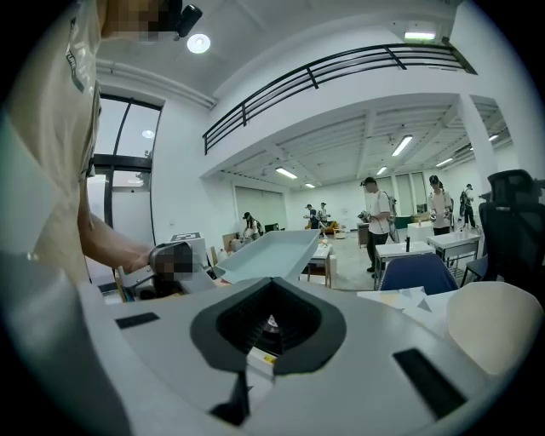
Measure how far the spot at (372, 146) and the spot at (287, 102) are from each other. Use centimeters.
257
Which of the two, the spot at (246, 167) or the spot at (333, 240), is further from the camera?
spot at (333, 240)
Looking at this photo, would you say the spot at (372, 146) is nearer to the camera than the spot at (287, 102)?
No
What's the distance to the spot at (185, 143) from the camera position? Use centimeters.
267
